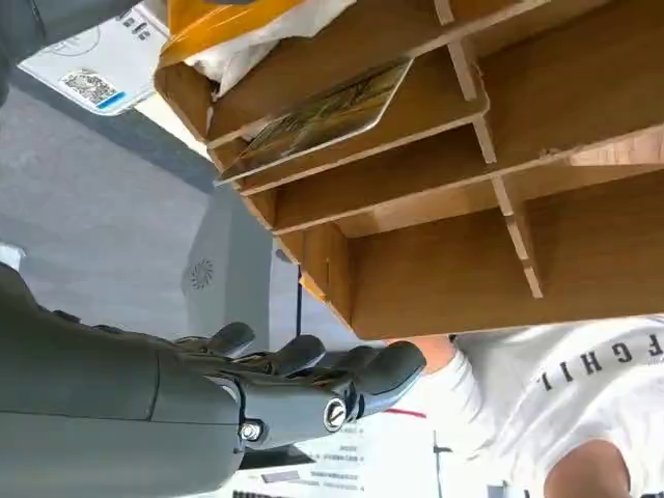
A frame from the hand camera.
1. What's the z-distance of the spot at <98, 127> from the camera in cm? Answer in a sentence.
I'd estimate 150.0 centimetres.
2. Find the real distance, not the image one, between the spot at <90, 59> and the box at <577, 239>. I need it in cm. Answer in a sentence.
It comes to 23.9 centimetres.
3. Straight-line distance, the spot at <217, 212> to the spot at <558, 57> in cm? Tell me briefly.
Around 131.0 centimetres, point to point.
